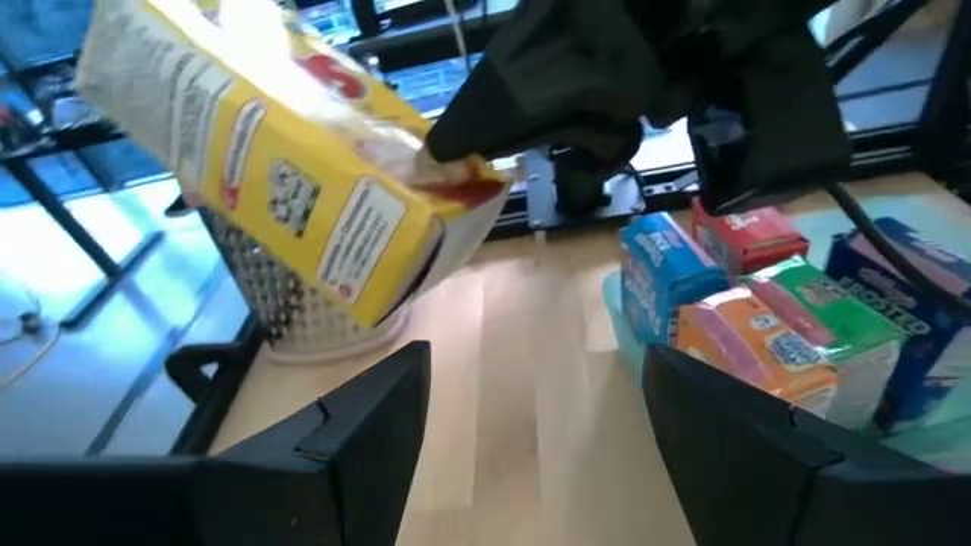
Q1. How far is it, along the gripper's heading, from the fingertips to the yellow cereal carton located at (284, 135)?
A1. 27 millimeters

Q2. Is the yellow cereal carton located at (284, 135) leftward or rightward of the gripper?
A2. left

